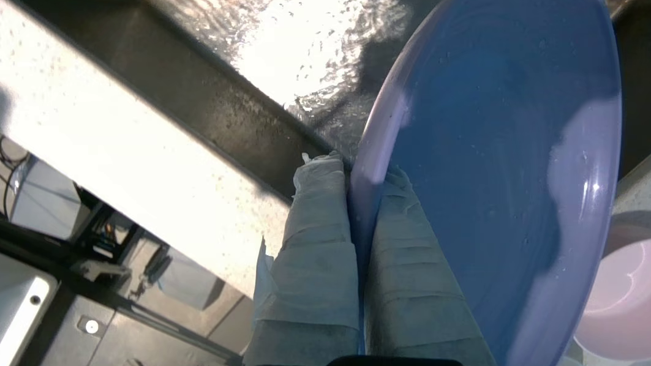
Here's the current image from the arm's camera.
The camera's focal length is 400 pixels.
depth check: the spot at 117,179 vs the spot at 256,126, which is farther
the spot at 256,126
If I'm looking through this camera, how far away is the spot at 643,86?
0.391 m
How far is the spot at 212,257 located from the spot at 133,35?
0.239 m
